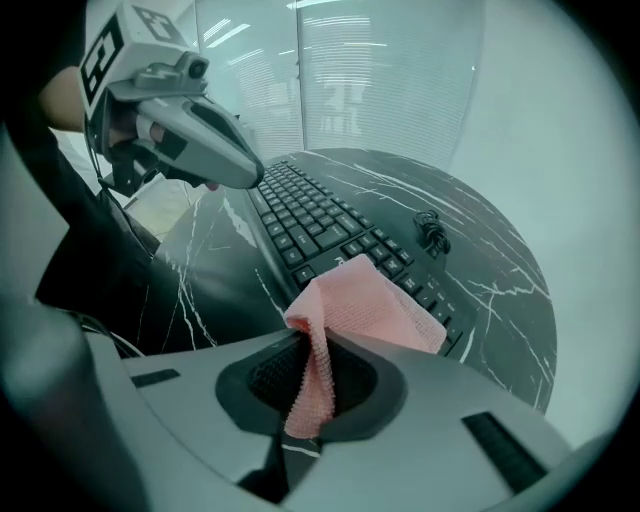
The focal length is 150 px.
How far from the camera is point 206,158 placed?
7.5cm

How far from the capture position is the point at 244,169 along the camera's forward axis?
0.303ft

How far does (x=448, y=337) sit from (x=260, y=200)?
0.285 m

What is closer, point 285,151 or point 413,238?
point 413,238

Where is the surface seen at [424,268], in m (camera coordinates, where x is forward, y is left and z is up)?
(0.137, -0.108, -0.015)

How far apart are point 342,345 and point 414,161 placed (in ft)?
1.885

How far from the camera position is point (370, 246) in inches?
6.06

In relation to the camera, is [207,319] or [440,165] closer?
[207,319]

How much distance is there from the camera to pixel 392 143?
84.0 centimetres

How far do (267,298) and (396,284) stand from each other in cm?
12.4

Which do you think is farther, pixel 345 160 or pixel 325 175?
pixel 345 160

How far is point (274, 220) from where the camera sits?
18.8 cm

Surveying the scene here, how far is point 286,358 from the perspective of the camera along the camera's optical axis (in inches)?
2.98

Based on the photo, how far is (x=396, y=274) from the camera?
0.133 metres

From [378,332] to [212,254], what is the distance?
216 mm

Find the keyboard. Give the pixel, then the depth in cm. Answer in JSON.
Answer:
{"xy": [320, 215], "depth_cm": 18.8}

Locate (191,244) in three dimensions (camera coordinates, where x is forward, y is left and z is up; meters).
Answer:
(0.196, 0.201, 0.016)

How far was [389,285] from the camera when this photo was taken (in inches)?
5.09

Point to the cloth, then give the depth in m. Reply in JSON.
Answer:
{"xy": [364, 305], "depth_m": 0.121}
